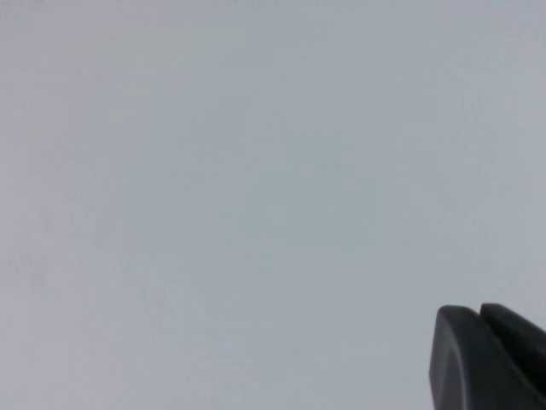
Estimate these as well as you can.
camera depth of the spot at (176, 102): 35.6 centimeters
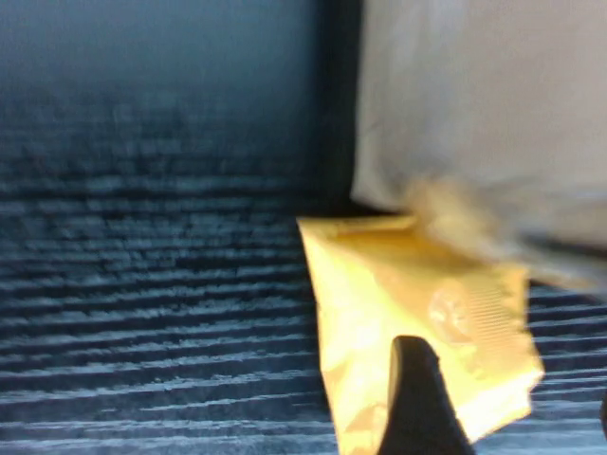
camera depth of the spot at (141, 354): 17.5 centimeters
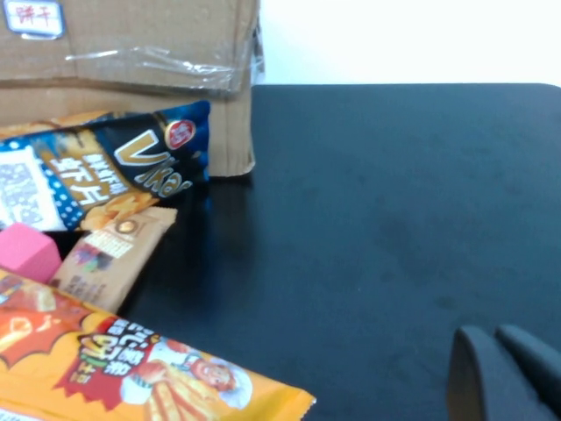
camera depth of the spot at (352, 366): 36.3 centimeters
